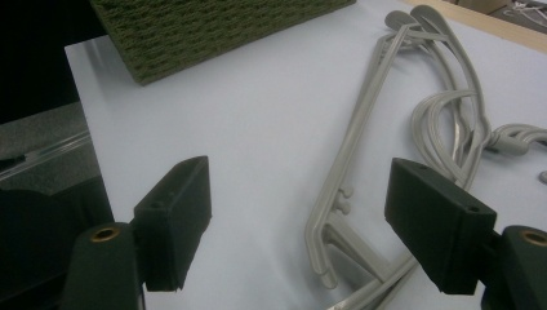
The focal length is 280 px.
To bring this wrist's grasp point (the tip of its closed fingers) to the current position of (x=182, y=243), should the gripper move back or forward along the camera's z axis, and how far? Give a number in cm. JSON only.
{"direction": "back", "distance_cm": 3.4}

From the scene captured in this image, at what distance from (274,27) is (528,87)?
0.31m

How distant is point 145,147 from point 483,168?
31.4 cm

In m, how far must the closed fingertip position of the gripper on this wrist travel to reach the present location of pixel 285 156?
0.15

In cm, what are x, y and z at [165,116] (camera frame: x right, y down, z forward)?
(-11.9, -4.3, 31.2)

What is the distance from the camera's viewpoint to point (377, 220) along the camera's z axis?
0.710ft

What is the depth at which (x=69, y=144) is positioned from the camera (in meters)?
1.25

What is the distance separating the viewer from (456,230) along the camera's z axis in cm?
7.2

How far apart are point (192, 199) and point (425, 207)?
0.07 metres

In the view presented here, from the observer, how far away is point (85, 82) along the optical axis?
14.44 inches

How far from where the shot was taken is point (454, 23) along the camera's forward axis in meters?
0.39

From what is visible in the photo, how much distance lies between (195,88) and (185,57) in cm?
5.0

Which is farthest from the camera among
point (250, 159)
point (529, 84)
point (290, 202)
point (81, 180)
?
point (81, 180)

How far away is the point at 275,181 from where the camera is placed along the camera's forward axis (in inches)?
9.72

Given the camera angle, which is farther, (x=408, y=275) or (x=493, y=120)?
(x=493, y=120)

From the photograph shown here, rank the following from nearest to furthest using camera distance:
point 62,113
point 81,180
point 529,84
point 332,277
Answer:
point 332,277, point 529,84, point 81,180, point 62,113

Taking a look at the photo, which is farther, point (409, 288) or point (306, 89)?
point (306, 89)

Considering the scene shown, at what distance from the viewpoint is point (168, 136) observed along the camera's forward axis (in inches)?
11.52

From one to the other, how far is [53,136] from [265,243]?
148.2 cm

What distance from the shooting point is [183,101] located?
327 millimetres

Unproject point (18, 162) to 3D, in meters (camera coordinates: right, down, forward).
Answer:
(-1.096, 0.027, 1.200)

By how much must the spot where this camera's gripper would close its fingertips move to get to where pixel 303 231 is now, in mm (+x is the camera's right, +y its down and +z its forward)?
(15, 50, 103)

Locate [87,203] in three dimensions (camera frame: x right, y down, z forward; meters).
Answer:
(-0.215, 0.055, 0.322)

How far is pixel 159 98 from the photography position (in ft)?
1.10

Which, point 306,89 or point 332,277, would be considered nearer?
point 332,277

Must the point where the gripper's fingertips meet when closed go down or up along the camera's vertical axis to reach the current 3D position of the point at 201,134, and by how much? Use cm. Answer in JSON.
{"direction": "up", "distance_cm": 3.0}

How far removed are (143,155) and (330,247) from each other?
198mm
